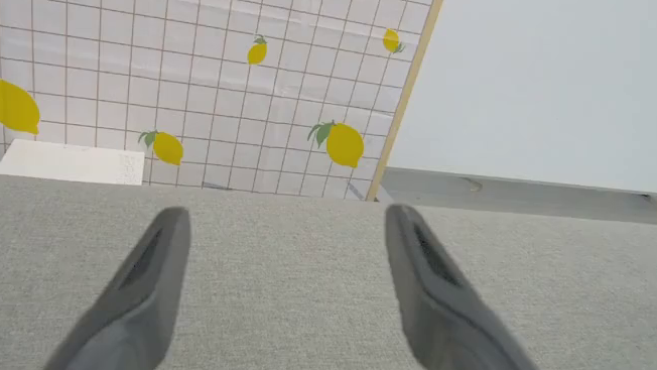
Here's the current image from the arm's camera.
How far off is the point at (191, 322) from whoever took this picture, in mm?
267
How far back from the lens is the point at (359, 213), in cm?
43.2
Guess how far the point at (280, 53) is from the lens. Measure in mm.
855
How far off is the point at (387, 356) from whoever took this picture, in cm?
28.5
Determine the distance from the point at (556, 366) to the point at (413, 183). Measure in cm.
102.2
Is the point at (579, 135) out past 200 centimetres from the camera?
nope
